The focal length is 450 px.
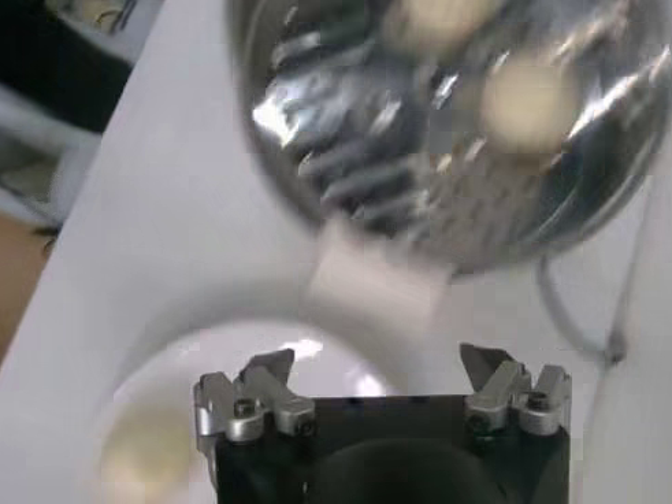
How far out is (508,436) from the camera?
5.76 inches

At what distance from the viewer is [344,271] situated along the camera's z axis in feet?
0.93

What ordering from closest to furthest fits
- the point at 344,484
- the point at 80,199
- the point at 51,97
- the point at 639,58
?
1. the point at 344,484
2. the point at 639,58
3. the point at 80,199
4. the point at 51,97

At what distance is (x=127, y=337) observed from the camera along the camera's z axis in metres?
0.45

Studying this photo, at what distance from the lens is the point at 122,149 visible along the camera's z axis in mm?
470

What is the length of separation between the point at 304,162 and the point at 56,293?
0.961 ft

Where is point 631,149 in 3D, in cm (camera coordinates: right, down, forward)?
(20.4, -7.0, 29.6)

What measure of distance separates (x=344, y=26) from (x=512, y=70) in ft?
0.43

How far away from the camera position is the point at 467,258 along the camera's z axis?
1.079 feet

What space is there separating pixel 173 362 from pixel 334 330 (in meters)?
0.16

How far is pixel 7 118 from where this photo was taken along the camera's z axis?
0.96 m

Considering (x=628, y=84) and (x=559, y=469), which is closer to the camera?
(x=559, y=469)

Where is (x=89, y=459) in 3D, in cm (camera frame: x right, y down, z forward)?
(-22.2, 18.8, 41.7)

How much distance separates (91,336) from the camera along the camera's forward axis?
0.45m

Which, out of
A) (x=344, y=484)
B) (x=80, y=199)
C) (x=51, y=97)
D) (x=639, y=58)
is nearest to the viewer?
(x=344, y=484)

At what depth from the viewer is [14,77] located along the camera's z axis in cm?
82.8

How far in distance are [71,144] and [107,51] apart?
206mm

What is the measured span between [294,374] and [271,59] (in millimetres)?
291

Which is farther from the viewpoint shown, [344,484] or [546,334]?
[546,334]

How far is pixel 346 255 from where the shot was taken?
0.918 ft

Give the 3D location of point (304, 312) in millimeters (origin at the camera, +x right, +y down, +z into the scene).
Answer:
(-32, 63, 471)

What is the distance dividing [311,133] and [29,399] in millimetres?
367

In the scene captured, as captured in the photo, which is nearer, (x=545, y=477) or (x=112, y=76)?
(x=545, y=477)
